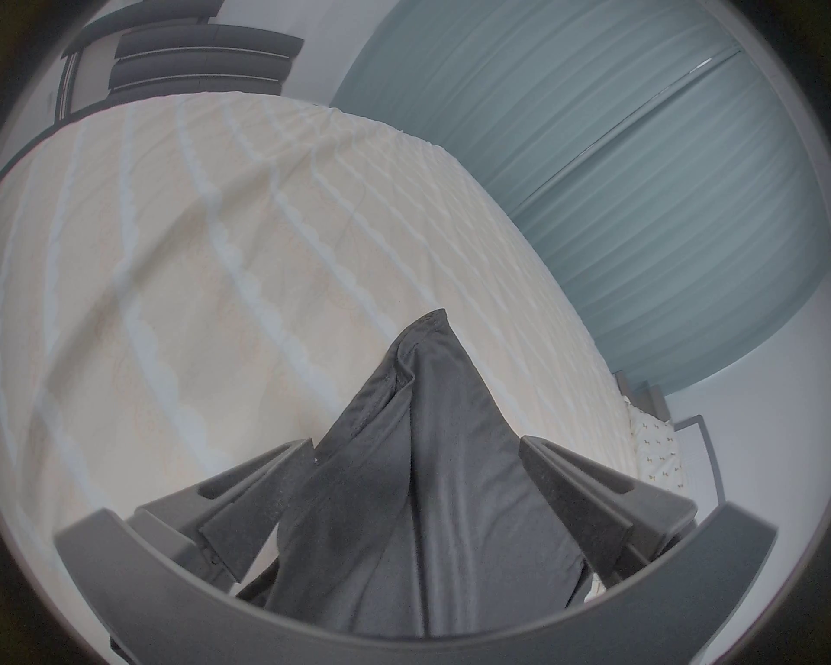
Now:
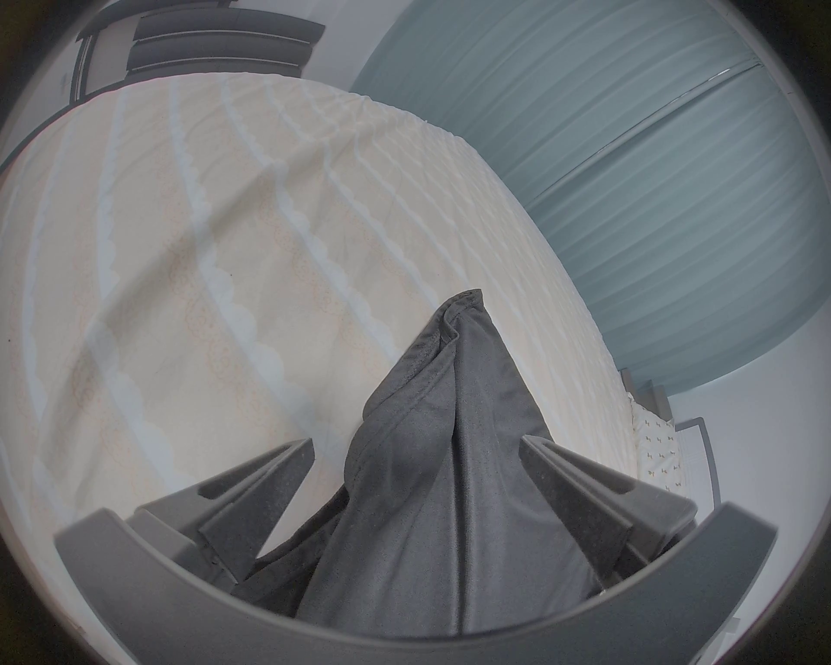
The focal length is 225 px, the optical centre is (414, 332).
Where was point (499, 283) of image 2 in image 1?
[476, 301]
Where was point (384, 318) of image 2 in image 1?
[325, 364]
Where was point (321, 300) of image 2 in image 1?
[249, 349]
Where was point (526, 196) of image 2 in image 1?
[509, 203]
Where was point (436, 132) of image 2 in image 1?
[413, 142]
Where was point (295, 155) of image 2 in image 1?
[237, 179]
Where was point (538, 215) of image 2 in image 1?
[524, 221]
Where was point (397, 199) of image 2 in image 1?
[355, 217]
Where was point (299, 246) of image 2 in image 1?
[228, 286]
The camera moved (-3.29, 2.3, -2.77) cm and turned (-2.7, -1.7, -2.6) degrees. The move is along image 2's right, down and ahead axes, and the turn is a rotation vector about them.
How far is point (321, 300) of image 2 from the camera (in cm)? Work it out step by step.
Match in image 1: (249, 349)
Lens distortion: too large to triangulate
Estimated depth ~ 15.0 cm
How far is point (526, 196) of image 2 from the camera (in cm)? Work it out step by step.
Match in image 1: (509, 203)
Lens distortion: too large to triangulate
Estimated depth ~ 107.5 cm
